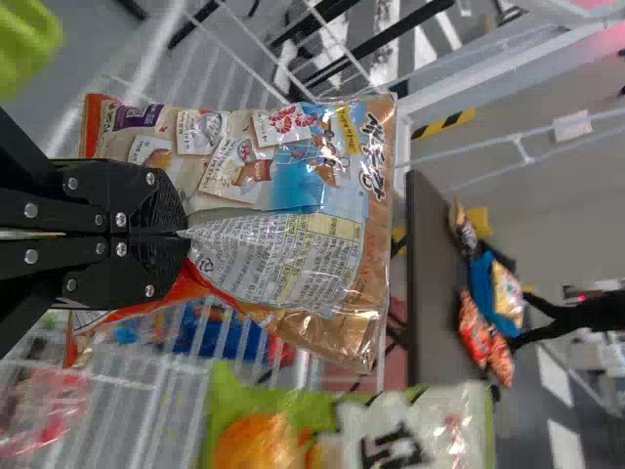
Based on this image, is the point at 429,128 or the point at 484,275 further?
the point at 429,128

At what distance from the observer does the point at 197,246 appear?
0.161 metres

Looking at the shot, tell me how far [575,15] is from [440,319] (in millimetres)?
901

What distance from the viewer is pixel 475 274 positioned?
137.8 cm

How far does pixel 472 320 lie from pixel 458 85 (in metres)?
0.953

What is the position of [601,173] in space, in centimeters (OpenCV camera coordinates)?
(102.3, -21.2, 137.2)

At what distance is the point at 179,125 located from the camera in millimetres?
176

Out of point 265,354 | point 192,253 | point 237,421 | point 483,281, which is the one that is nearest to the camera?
point 192,253

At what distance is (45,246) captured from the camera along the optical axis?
0.100m

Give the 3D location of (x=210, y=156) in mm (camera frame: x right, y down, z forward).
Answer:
(-47, -34, 171)

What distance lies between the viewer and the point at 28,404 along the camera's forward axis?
0.485 m

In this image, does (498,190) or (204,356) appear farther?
(498,190)

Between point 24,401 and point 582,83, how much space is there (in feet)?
6.596

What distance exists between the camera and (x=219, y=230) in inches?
6.26

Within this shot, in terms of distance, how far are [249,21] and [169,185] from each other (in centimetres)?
213.8

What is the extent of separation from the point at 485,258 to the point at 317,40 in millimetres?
1789

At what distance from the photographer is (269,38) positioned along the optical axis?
6.802ft

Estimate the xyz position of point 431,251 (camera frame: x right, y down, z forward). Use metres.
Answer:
(0.353, 0.060, 1.191)

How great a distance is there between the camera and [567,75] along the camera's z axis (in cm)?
164.6

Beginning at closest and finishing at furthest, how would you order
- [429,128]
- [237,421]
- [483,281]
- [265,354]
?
[237,421], [265,354], [483,281], [429,128]

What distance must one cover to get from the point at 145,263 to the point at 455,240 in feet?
4.374

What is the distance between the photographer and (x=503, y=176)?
1559 mm

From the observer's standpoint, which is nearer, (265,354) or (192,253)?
(192,253)
